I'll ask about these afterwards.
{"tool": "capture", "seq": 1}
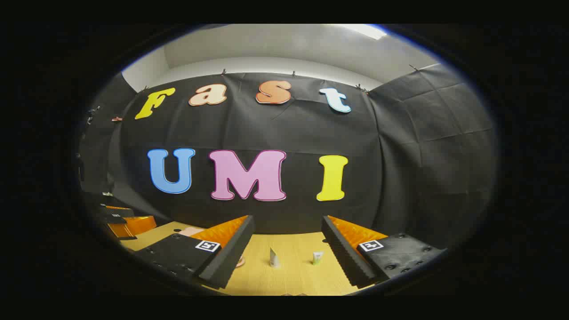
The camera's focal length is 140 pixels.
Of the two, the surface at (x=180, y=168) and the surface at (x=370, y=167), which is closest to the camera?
Pretty sure it's the surface at (x=180, y=168).
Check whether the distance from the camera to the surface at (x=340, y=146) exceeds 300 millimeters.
Yes
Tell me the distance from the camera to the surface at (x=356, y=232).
It's about 92 millimeters away.
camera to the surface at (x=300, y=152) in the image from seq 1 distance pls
The depth is 633 millimeters.
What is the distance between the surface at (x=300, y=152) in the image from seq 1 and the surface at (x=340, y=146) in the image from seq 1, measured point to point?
Somewhere around 229 millimeters.
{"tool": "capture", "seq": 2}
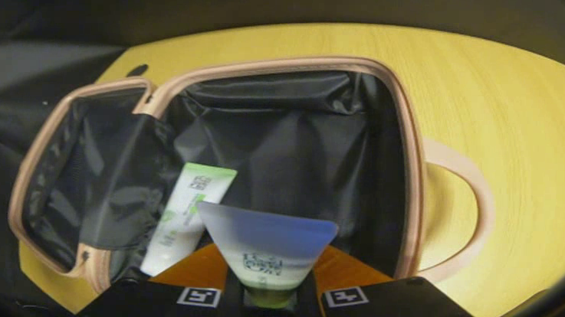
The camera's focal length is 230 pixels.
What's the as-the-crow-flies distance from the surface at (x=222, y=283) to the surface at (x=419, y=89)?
About 304 millimeters.
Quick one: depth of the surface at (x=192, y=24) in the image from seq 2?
Approximately 348 millimeters.
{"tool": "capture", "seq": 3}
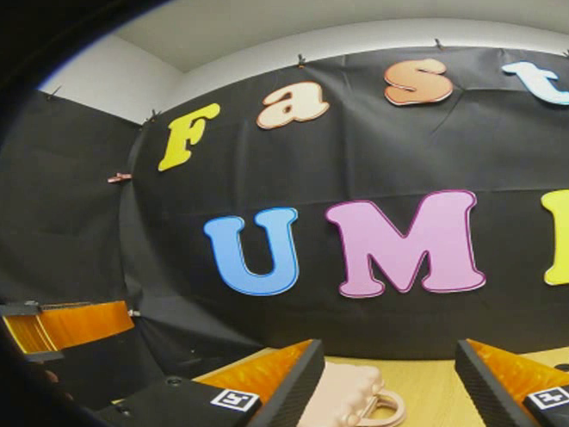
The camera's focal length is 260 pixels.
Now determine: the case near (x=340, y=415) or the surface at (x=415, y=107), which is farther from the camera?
The surface at (x=415, y=107) lies farther out.
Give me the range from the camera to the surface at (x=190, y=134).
The surface at (x=190, y=134) sits about 799 millimeters away.
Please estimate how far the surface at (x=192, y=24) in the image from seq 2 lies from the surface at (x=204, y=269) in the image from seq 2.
459 millimeters or so.
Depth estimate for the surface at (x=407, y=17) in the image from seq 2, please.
266 millimeters or so.
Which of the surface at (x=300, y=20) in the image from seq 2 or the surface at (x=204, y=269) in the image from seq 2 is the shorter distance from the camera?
Should be the surface at (x=204, y=269) in the image from seq 2.
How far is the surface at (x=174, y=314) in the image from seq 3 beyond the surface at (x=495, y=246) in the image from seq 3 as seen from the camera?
It's 417 millimeters farther away.
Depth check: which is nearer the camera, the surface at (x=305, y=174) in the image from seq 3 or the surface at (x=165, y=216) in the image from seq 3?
The surface at (x=305, y=174) in the image from seq 3 is closest.
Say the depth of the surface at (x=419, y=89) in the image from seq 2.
About 244 millimeters from the camera.
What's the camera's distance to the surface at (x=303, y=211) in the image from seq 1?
665 millimeters.
